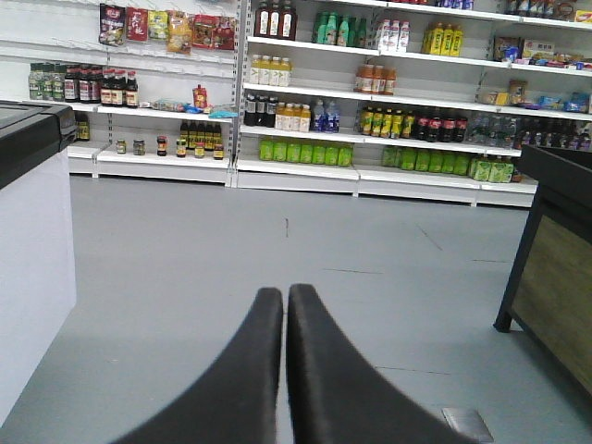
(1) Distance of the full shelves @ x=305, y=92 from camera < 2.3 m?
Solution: No.
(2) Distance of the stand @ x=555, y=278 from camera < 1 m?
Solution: No.
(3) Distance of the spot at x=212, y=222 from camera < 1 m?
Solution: No.
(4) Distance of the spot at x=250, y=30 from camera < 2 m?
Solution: No.
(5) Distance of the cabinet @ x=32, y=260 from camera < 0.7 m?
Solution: No.
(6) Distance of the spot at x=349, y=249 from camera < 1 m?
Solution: No.
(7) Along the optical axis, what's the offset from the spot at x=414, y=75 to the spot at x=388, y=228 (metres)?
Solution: About -0.64 m.
